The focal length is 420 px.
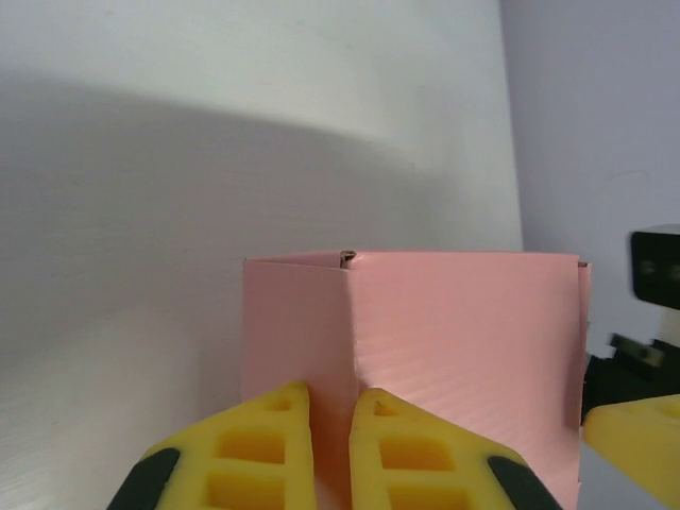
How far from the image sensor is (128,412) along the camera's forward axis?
0.118m

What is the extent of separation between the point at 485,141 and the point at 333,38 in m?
0.312

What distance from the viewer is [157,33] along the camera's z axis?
0.136 meters

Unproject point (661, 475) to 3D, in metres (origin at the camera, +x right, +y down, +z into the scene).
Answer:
(0.097, 0.066, 0.124)

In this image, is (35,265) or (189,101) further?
(189,101)

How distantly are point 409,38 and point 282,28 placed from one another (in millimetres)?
161

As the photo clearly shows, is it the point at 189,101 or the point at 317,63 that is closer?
the point at 189,101

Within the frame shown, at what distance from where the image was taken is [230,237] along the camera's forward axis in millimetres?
155

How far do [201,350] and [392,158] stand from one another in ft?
0.605

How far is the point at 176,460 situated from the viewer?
2.44 inches

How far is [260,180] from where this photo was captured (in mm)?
171

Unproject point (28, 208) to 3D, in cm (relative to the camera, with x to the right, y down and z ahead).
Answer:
(-7.6, -1.1, 10.2)

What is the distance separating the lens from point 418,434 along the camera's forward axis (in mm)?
70

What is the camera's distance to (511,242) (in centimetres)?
55.9

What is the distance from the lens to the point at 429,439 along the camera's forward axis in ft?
0.226

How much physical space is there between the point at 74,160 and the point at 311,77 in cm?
12.8

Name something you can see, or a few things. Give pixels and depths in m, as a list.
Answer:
- paper box (457, 351): 0.122 m
